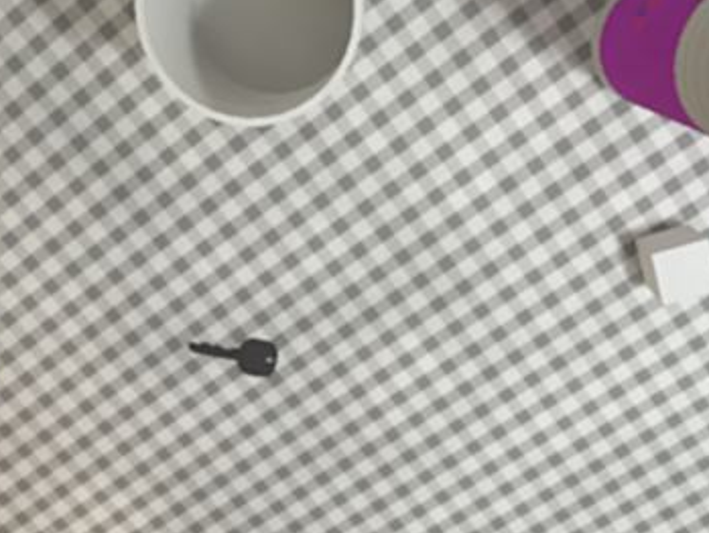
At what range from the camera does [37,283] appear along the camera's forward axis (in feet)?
1.521

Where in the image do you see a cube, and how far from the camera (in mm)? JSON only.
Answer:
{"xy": [677, 263], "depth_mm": 422}

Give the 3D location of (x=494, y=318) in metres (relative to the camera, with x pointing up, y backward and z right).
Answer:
(-0.029, -0.463, 0.077)

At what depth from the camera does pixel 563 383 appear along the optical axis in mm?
475

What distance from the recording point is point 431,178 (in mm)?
440

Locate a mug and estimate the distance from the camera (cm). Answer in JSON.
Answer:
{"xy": [252, 3], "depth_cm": 41.0}

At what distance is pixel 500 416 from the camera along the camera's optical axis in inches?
18.98

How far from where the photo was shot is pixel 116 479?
1.646ft

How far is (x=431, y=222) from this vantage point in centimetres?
44.7

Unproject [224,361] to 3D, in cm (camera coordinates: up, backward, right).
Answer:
(-5.4, -47.6, -7.4)

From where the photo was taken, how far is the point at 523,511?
0.501m

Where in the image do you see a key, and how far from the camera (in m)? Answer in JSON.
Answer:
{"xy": [244, 354], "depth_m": 0.471}

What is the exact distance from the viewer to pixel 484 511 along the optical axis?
1.647 ft
